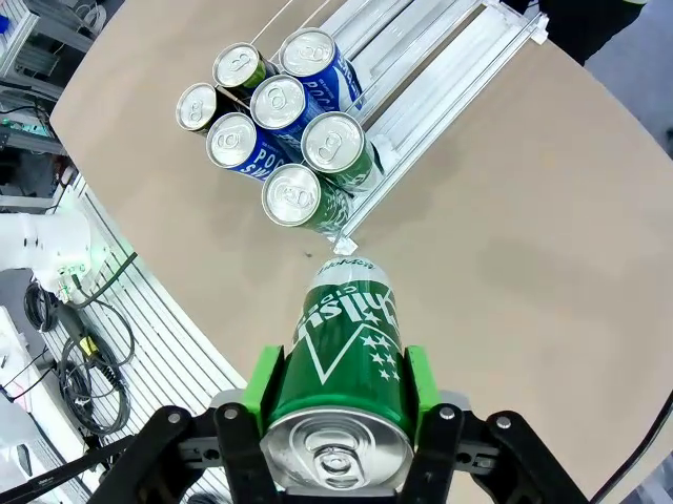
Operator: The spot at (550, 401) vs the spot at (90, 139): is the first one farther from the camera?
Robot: no
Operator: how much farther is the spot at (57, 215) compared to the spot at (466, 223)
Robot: 9.6 in
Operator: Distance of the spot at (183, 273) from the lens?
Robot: 19.7 in
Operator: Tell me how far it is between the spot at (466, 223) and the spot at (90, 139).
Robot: 24.6 in
